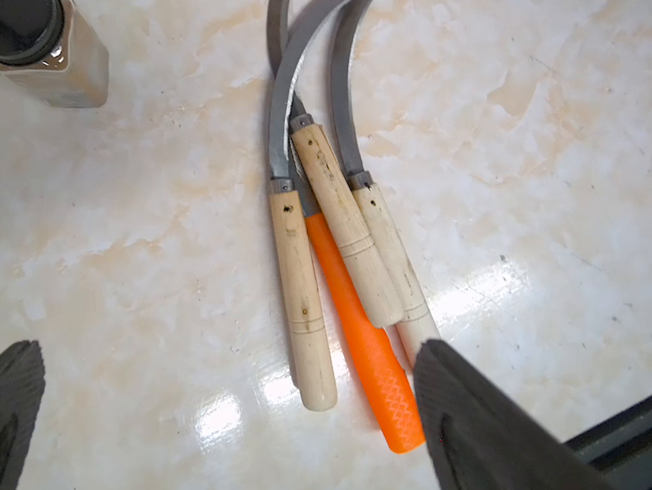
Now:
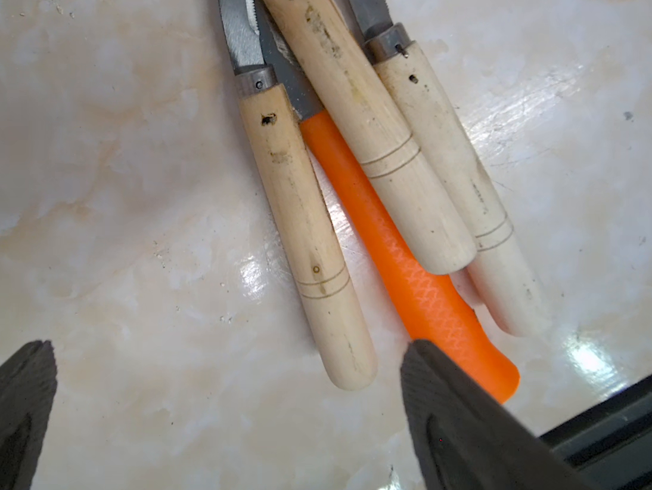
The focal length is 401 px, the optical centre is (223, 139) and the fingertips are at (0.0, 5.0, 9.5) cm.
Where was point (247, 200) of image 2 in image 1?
[263, 263]
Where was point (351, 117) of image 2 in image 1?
[336, 216]
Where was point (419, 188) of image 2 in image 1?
[372, 266]
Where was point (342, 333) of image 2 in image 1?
[317, 362]
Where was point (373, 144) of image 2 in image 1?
[347, 235]
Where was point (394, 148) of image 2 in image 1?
[359, 239]
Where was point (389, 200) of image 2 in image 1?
[353, 272]
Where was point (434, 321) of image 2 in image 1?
[377, 369]
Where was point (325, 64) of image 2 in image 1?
[325, 183]
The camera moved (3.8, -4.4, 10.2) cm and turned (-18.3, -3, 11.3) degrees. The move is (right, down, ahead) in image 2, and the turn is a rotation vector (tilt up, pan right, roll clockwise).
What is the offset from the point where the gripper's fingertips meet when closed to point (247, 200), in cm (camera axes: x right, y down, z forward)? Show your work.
Match in image 1: (263, 263)
Lens distortion: small, but non-square pixels can throw off triangulation
Estimated depth ≈ 18.1 cm
Right of the camera ≈ 1.1 cm
Down from the camera ≈ 2.6 cm
From the fingertips = (right, down, depth) - fingertips = (1.1, 2.6, 18.1) - (0.0, 5.0, 9.5) = (1.1, -2.4, 8.6) cm
Between the fingers? no
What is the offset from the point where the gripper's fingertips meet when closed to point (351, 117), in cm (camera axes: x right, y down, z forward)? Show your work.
Match in image 1: (336, 216)
Lens distortion: small, but non-square pixels can throw off triangulation
Estimated depth ≈ 14.8 cm
Right of the camera = (x - centre x) · depth / focal length = (351 - 223) · 14.8 / 401 = 4.7 cm
Down from the camera = (y - centre y) · depth / focal length = (117 - 139) · 14.8 / 401 = -0.8 cm
From the fingertips = (right, down, depth) - fingertips = (4.7, -0.8, 14.8) - (0.0, 5.0, 9.5) = (4.7, -5.8, 5.3) cm
Between the fingers? no
